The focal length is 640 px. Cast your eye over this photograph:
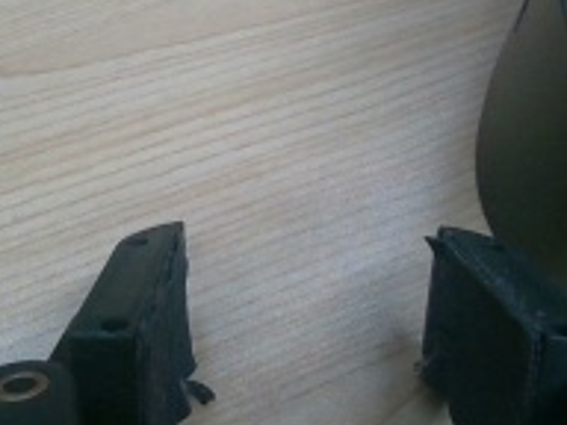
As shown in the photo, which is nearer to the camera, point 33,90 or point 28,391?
point 28,391

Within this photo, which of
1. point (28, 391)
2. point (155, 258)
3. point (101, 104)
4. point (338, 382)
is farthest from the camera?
point (101, 104)

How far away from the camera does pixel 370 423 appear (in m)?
0.10

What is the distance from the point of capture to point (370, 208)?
0.13 meters

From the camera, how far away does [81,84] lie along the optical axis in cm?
14.0

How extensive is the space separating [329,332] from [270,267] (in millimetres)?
16

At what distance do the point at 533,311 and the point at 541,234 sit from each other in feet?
0.14

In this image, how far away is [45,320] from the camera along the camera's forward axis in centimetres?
10.9

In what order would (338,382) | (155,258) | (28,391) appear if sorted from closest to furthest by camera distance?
(28,391) < (155,258) < (338,382)

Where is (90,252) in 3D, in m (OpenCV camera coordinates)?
(-0.036, 0.007, 0.117)

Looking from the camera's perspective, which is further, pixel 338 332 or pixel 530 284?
pixel 338 332

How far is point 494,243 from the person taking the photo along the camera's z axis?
0.10 m

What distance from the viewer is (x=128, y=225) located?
12.1 centimetres

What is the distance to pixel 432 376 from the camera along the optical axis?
0.10 m

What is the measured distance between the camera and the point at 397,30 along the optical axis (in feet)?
0.51

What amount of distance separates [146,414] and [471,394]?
1.68 inches

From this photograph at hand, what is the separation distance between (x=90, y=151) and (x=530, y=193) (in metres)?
0.08

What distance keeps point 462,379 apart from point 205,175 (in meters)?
0.07

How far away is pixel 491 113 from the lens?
0.13 m

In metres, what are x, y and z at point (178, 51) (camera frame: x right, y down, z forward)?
(-0.024, -0.036, 0.147)

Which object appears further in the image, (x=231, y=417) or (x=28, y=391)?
(x=231, y=417)

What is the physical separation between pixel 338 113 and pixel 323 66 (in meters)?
0.01

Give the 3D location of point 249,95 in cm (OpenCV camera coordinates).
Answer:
(-0.8, -2.5, 14.1)
